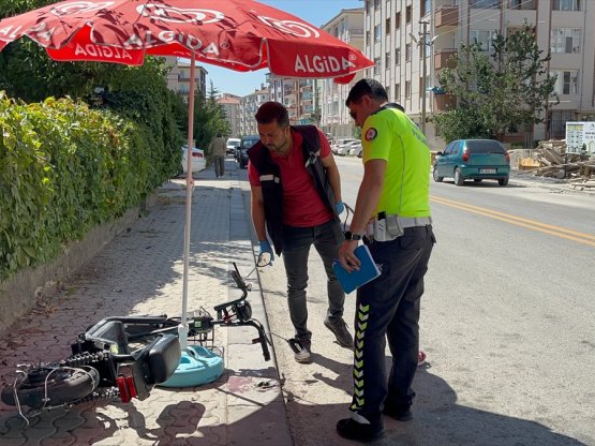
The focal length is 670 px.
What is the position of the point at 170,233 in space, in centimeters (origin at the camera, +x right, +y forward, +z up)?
(-210, 1121, -17)

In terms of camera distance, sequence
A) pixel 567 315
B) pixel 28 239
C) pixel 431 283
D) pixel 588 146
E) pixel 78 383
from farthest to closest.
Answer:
pixel 588 146, pixel 431 283, pixel 567 315, pixel 28 239, pixel 78 383

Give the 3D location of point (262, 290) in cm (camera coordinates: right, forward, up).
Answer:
(-40, 767, -77)

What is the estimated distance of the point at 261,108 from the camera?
4474 millimetres

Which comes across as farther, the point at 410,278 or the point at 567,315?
the point at 567,315

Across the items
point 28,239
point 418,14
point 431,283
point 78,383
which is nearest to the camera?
point 78,383

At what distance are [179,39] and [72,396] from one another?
6.34ft

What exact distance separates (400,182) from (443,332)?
2.58 meters

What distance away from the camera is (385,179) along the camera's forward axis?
3773mm

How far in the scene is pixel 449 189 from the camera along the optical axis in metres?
22.4

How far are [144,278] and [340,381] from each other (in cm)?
350

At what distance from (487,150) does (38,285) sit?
19945mm

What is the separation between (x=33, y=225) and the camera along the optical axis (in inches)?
206

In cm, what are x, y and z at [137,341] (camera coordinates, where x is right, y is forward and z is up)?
(-109, 463, -81)

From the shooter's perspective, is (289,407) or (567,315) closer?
(289,407)

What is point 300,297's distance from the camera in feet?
16.6

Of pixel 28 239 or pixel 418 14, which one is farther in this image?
pixel 418 14

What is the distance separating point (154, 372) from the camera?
12.2ft

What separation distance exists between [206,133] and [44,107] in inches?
1154

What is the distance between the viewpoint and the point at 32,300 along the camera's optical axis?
6.03m

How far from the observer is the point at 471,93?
40708 millimetres

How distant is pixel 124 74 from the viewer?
11.4 metres

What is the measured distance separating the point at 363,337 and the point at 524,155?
3098 cm
